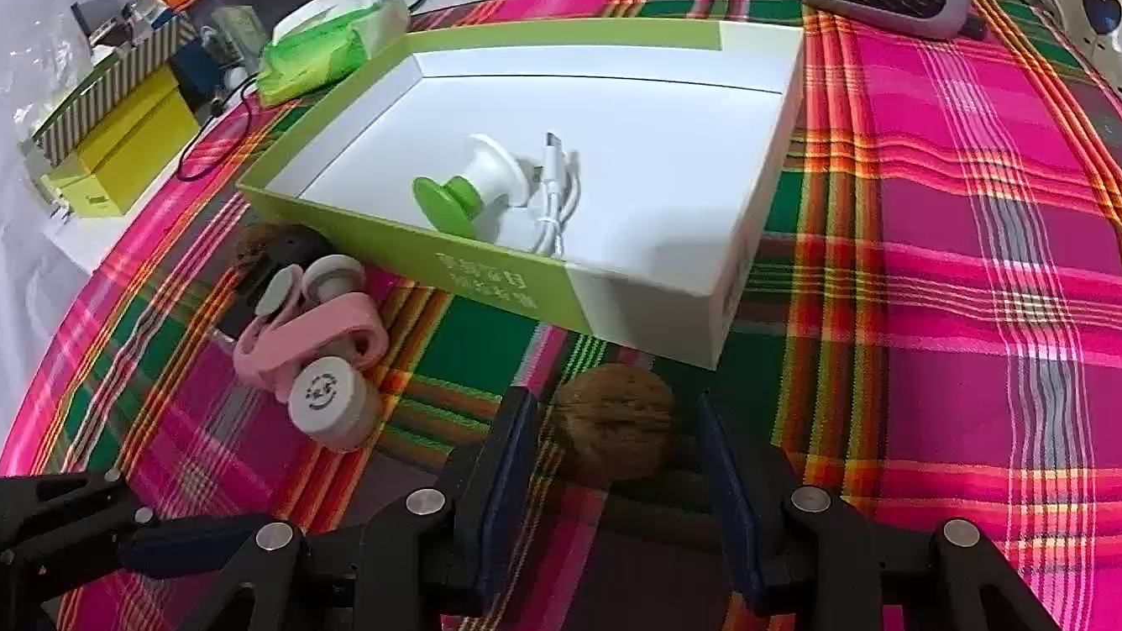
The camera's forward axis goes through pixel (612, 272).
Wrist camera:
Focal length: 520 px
What is the camera-relative position of the brown walnut, in centimetres, with the axes x right, y down, z forward? -> (0.1, 3.5, 11.3)
How is the green tissue pack positioned relative to the camera? Give its x, y, z in centimetres, where the axes are x right, y down, z forward. -> (-23.3, -18.8, 35.2)
